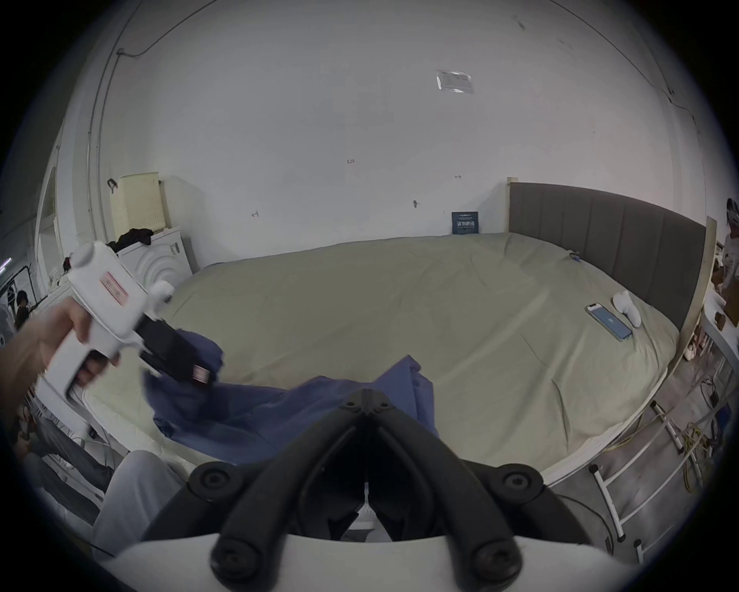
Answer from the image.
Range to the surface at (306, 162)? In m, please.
1.06

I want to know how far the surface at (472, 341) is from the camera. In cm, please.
37

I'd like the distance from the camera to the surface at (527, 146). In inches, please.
37

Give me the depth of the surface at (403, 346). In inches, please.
15

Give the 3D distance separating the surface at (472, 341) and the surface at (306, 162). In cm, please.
122

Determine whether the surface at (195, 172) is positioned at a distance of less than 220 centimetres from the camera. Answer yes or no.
Yes.

